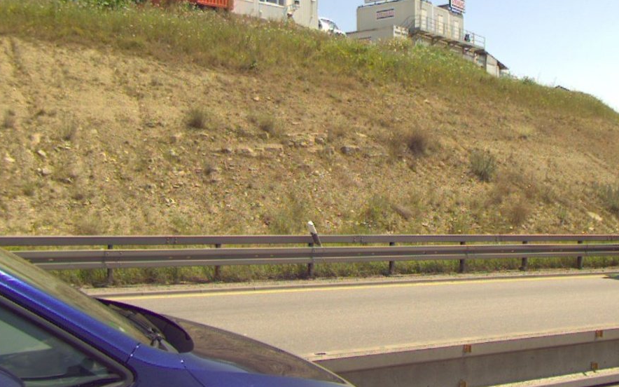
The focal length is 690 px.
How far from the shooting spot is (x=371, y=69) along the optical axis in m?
29.7

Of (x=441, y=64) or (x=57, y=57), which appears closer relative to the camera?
(x=57, y=57)

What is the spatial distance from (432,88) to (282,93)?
27.7ft

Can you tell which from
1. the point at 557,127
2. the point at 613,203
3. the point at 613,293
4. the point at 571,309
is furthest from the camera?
the point at 557,127

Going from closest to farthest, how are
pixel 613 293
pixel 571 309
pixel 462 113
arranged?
pixel 571 309 < pixel 613 293 < pixel 462 113

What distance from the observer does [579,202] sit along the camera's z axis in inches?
997

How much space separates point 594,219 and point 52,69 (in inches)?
747

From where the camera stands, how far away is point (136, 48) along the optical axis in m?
24.7

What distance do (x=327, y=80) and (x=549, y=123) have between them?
11412 millimetres

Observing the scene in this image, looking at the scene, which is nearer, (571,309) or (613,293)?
(571,309)

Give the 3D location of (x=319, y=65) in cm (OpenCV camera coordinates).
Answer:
(43, -502, 2827)

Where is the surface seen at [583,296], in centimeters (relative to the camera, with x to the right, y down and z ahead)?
(475, 170, 1174)

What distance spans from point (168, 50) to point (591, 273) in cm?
1640

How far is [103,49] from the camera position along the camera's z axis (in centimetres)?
2405

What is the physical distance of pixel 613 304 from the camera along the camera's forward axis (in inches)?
425

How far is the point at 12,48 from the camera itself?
22144 mm

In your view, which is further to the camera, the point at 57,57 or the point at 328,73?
the point at 328,73

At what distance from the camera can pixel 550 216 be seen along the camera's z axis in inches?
928

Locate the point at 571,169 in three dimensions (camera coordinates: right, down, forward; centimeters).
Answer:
(1075, -94, 2793)

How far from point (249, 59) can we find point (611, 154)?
55.9 feet

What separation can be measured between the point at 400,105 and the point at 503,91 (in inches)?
307

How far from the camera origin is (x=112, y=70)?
23.0 metres

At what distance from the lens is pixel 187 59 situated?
25207mm
